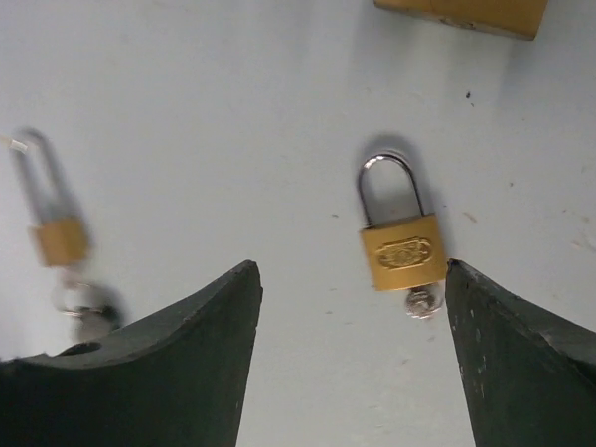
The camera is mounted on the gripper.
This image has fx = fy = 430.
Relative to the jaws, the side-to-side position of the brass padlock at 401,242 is 0.022m to the right.
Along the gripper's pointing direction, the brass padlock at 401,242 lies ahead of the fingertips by 0.036m.
